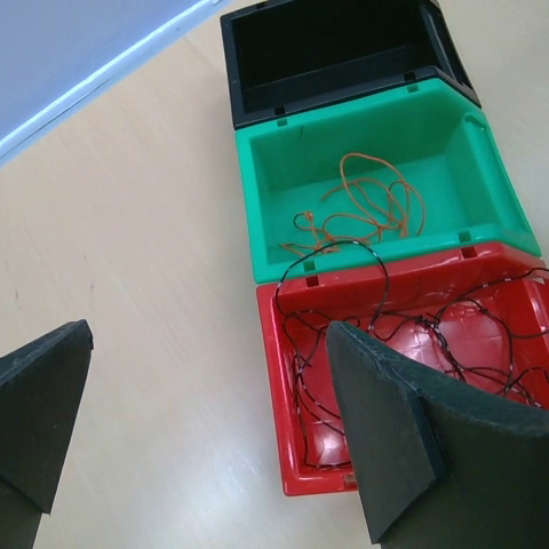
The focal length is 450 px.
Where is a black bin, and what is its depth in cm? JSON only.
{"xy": [299, 56], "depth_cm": 39.4}
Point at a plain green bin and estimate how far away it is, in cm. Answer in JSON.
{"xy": [421, 126], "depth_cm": 31.4}
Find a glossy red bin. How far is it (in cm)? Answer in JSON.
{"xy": [426, 283], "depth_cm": 26.3}
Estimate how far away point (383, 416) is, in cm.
10.0
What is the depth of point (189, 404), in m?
0.338
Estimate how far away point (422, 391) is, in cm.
8.5
